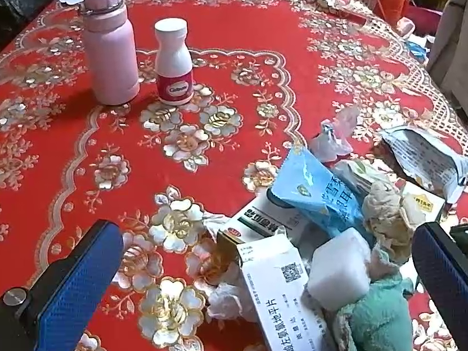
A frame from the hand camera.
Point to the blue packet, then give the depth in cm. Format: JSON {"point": [318, 191], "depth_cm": 28.2}
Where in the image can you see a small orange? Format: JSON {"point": null}
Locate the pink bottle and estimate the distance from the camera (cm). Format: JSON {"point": [109, 45], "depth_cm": 38.4}
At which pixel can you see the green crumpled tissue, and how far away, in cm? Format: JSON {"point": [377, 349], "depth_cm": 19.5}
